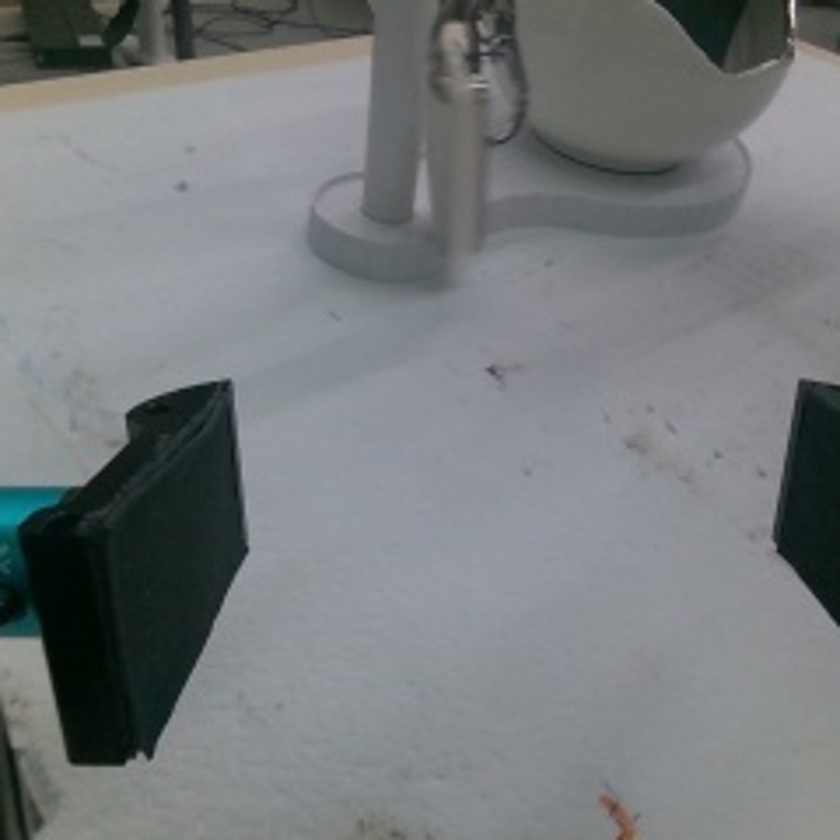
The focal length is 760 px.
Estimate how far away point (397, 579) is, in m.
0.187
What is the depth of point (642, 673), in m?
0.178
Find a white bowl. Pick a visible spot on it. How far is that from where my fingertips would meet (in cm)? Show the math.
Where the fingertips would meet: pixel (509, 470), depth ≈ 11.4 cm
White bowl: pixel (649, 85), depth ≈ 29.2 cm
Forward = object depth − fingertip depth = 29.2 − 11.4 = 17.8 cm
Right of the fingertips ≈ 6.9 cm
Down from the fingertips ≈ -13.7 cm
Straight-line distance = √(forward² + right² + down²) = √(17.8² + 6.9² + (-13.7)²) = 23.5 cm
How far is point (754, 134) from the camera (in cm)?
45.0
